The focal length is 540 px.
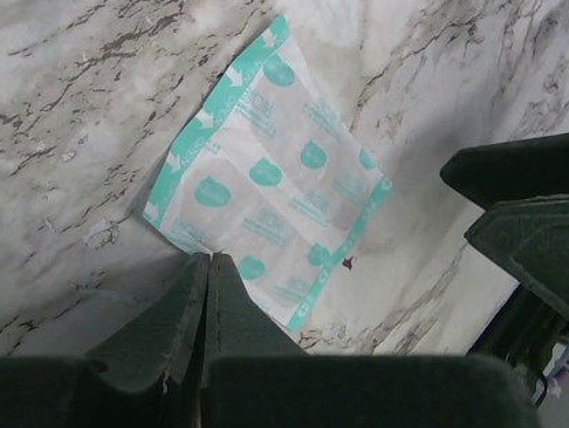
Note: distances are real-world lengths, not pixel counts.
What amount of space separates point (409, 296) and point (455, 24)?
11.8 centimetres

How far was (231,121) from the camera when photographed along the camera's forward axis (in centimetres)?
14.4

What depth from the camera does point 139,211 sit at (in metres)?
0.132

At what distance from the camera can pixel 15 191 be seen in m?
0.108

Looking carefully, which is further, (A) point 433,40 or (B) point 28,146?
(A) point 433,40

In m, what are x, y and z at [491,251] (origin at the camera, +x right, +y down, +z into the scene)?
(0.059, 0.011, 0.160)

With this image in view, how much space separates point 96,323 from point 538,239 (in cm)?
12.2

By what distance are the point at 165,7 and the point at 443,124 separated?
0.140 m

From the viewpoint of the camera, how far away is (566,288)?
0.162 m

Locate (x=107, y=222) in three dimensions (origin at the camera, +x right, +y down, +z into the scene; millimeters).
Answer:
(-43, 2, 126)

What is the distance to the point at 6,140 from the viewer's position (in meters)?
0.103

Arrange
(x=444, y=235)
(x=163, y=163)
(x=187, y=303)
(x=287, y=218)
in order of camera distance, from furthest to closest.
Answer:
(x=444, y=235)
(x=287, y=218)
(x=163, y=163)
(x=187, y=303)

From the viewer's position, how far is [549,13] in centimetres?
26.6

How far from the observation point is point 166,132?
5.14 inches

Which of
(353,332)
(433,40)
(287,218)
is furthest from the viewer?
(353,332)

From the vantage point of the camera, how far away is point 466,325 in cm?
31.2

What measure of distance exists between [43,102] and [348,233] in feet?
0.403

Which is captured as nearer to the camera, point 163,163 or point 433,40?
point 163,163

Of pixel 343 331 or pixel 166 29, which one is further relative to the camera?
pixel 343 331

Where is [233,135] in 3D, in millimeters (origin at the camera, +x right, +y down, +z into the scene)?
(-14, -22, 146)

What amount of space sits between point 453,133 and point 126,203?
155mm

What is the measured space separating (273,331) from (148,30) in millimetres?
73

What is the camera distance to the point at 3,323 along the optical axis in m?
0.115
